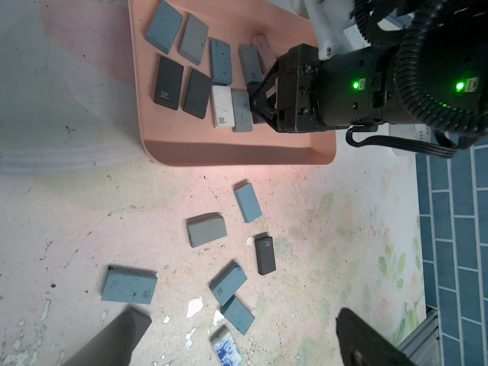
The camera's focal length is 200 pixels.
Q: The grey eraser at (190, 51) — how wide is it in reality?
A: About 2.6 cm, judging by the image.
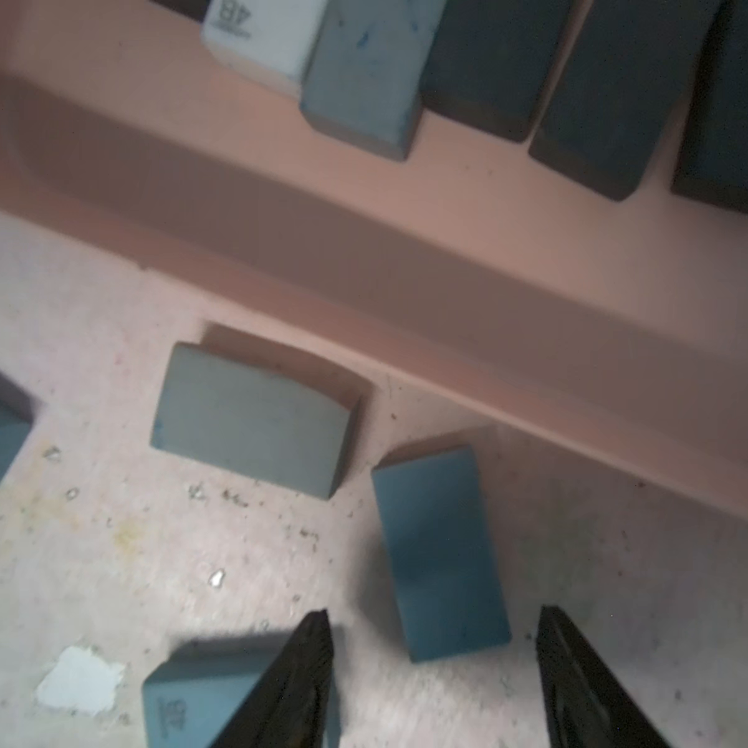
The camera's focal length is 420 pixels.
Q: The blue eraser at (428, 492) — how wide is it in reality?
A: About 2.5 cm, judging by the image.
